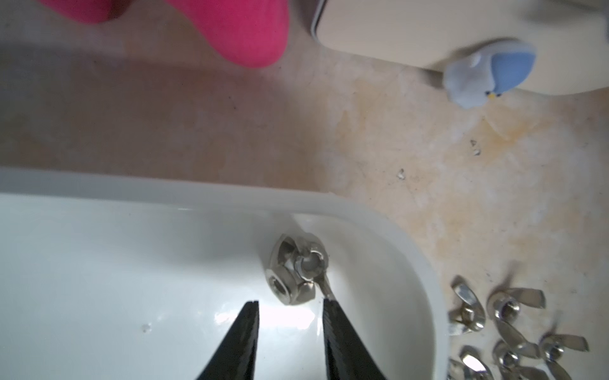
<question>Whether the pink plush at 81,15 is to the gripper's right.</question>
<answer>no</answer>
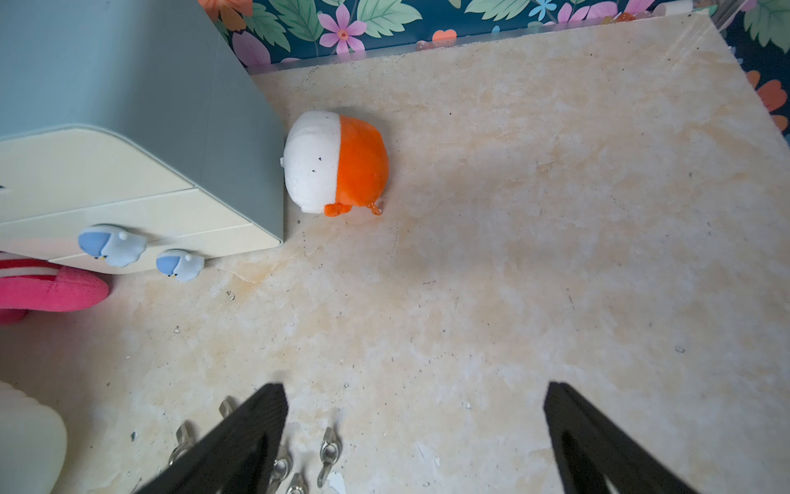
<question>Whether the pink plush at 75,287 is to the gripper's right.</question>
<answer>no</answer>
